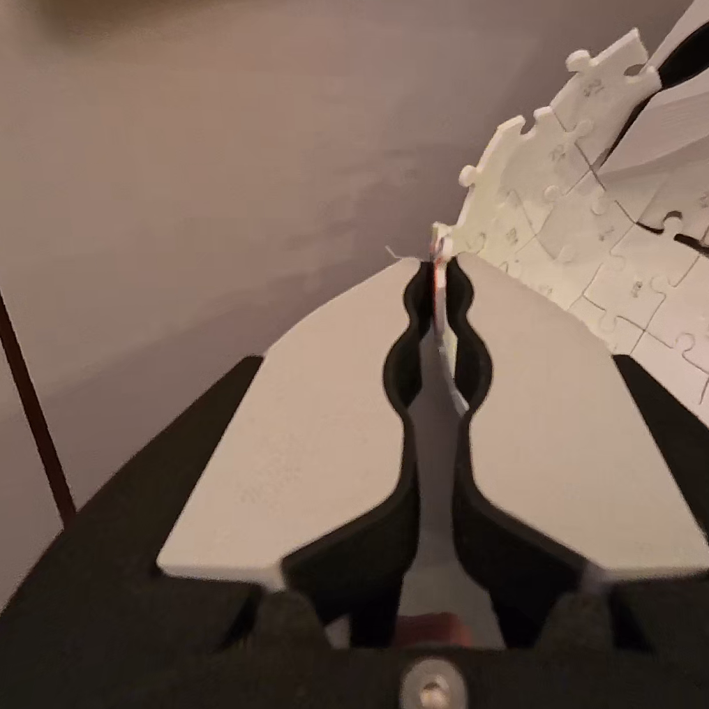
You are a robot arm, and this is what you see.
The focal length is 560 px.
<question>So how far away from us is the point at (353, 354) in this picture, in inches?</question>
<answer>about 3.8 inches</answer>
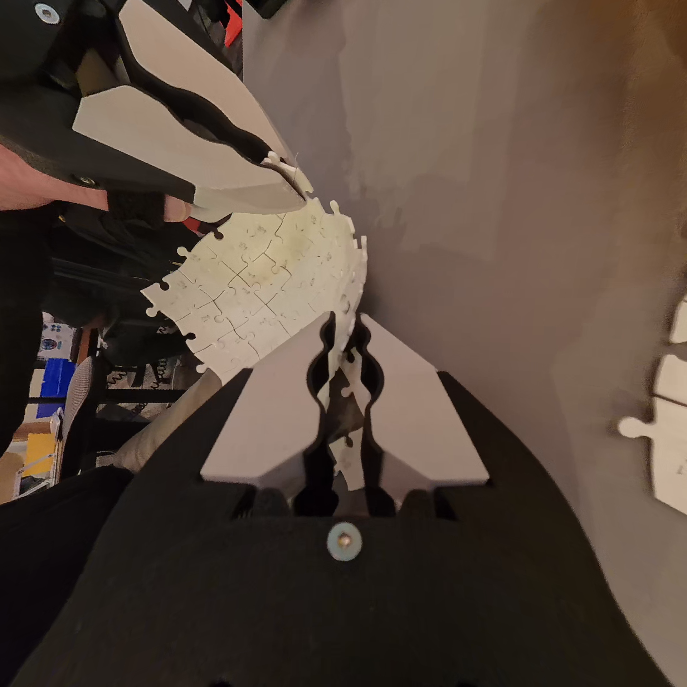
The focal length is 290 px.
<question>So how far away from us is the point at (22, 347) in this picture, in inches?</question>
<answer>about 8.8 inches</answer>
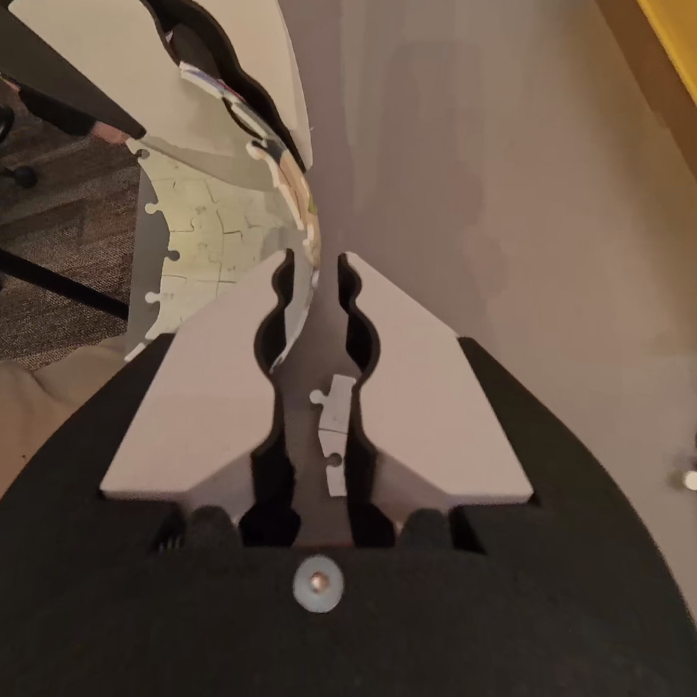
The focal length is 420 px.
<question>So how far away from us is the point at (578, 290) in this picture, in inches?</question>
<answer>about 6.7 inches</answer>
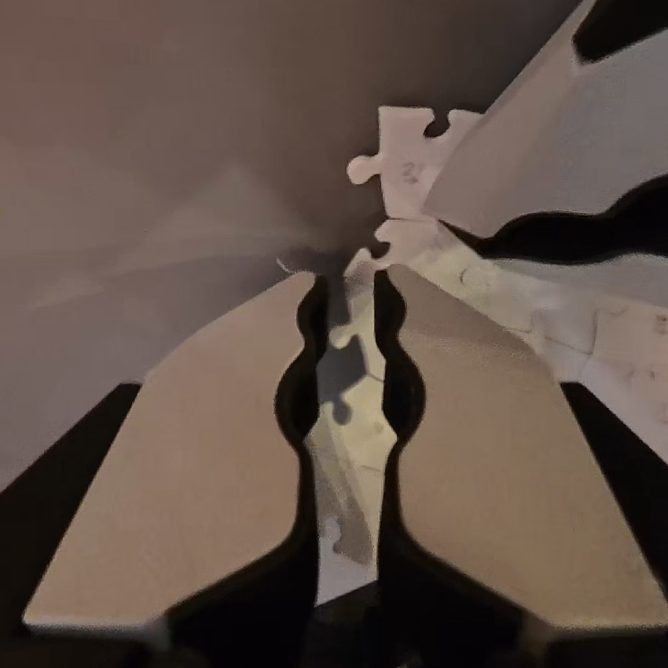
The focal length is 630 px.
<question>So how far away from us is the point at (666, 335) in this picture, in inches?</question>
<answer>about 5.9 inches</answer>
